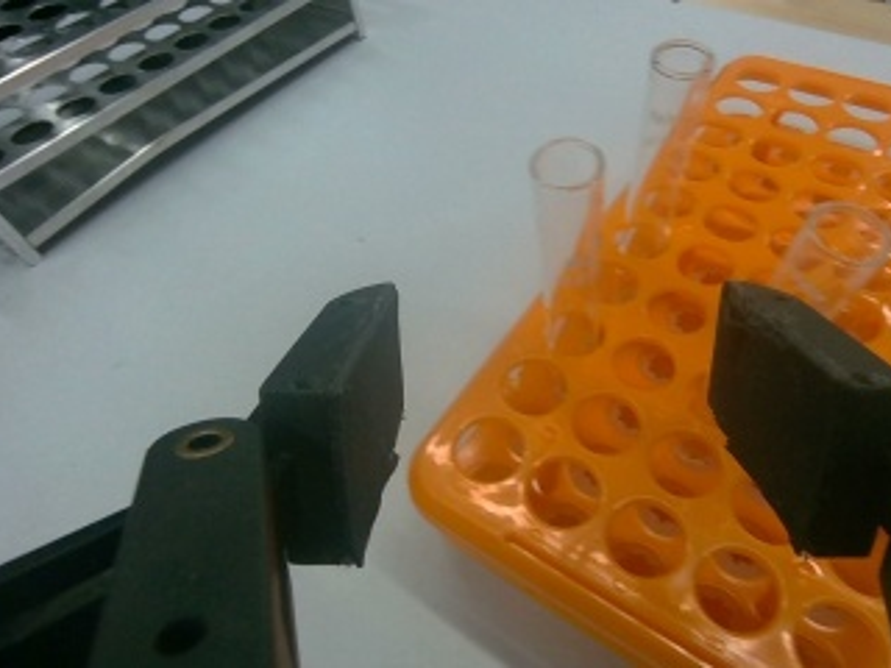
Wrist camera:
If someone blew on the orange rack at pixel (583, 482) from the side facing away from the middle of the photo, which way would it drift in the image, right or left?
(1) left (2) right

1

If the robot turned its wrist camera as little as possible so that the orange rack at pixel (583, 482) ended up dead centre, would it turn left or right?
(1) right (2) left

1

